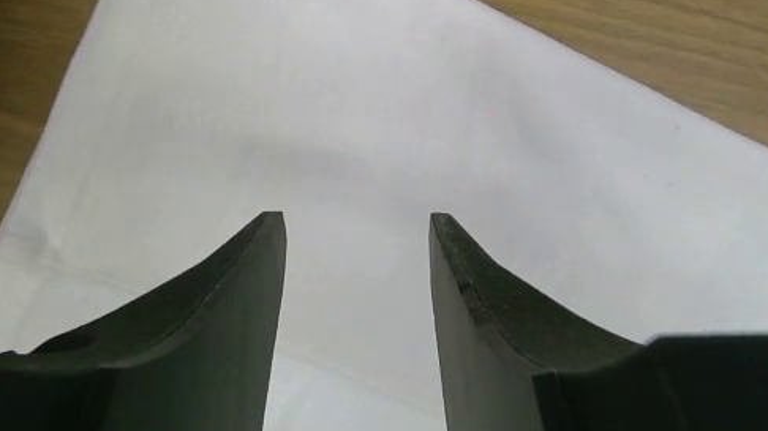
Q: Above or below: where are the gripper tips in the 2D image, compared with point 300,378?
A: In the 2D image, the gripper tips are above point 300,378.
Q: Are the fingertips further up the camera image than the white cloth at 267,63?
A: No.
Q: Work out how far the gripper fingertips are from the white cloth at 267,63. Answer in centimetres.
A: I'd put it at 9.3 centimetres.
